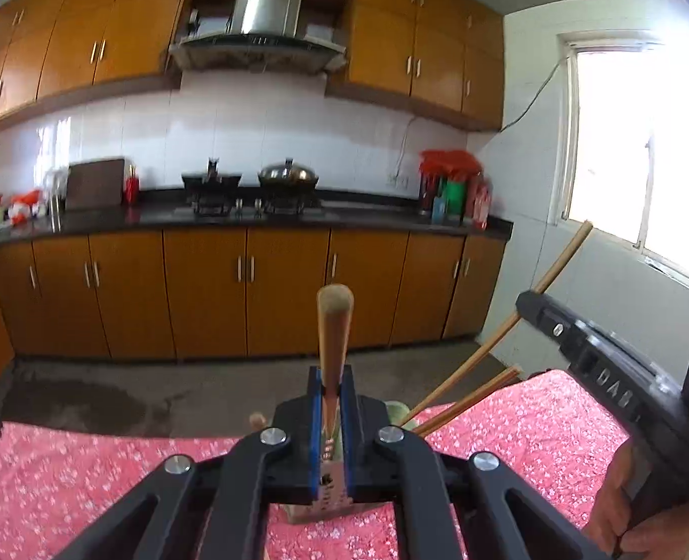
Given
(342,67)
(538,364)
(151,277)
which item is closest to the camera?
(151,277)

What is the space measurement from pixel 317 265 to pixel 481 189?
46.26 inches

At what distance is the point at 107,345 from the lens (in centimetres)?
122.4

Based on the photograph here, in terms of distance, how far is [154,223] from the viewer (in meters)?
1.138

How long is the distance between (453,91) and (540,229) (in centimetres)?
97.4

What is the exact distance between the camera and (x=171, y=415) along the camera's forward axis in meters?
1.098

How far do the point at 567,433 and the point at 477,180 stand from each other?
176.2cm

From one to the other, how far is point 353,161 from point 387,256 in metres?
0.752

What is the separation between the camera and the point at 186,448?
350 millimetres

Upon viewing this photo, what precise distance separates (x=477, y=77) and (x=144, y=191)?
7.236 ft

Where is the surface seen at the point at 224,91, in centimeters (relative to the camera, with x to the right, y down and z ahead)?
(-69.6, -113.7, 149.5)

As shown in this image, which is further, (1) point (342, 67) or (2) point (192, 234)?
(1) point (342, 67)

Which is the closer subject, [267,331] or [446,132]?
[267,331]

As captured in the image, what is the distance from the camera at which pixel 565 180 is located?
4.609ft

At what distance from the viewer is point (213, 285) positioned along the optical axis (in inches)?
52.28

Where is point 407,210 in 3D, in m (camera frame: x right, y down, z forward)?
(0.429, -0.474, 2.039)

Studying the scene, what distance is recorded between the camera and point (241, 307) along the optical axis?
1.412 meters

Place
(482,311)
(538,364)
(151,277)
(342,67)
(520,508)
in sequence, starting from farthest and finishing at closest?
(482,311) → (538,364) → (342,67) → (151,277) → (520,508)

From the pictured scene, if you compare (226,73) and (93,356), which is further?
(226,73)

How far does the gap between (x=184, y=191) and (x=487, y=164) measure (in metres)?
2.009

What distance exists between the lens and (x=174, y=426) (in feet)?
3.430

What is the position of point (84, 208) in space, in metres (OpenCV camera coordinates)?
(-1.568, -0.472, 1.347)

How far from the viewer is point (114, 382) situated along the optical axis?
3.863 ft
